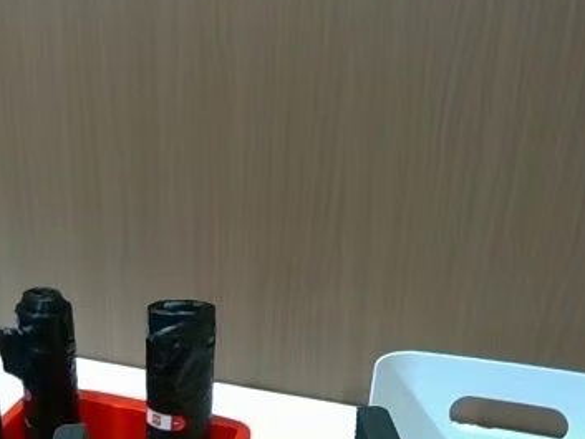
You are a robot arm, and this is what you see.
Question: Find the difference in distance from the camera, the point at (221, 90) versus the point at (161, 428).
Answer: About 146 millimetres.

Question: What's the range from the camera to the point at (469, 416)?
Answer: About 611 millimetres.

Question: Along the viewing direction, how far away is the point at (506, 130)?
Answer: About 533 millimetres.

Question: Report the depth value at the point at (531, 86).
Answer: About 521 millimetres.

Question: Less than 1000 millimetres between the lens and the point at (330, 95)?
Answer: Yep.

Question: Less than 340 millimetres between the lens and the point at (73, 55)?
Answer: Nope.

